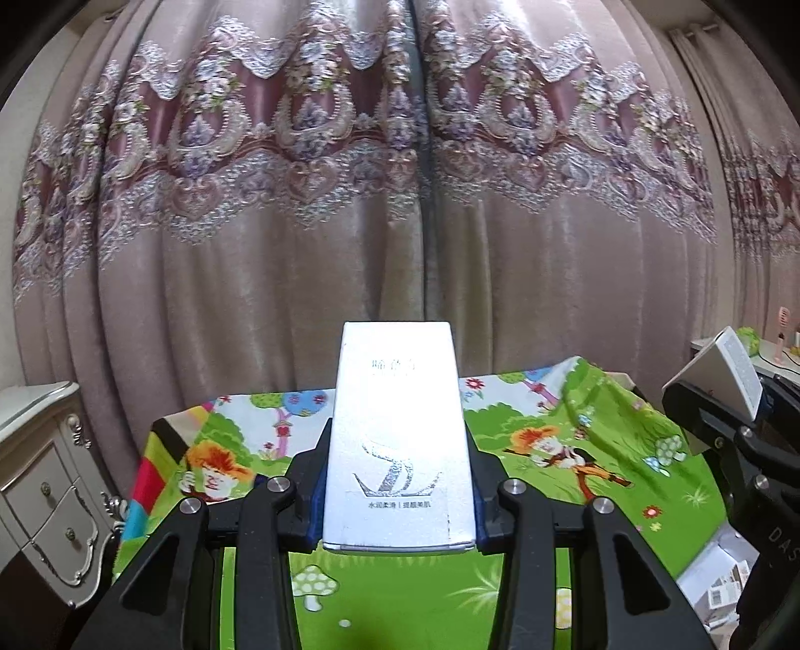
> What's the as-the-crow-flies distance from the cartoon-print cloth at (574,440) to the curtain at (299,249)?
around 67.3 centimetres
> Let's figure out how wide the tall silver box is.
around 4.1 centimetres
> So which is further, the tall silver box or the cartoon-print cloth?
the cartoon-print cloth
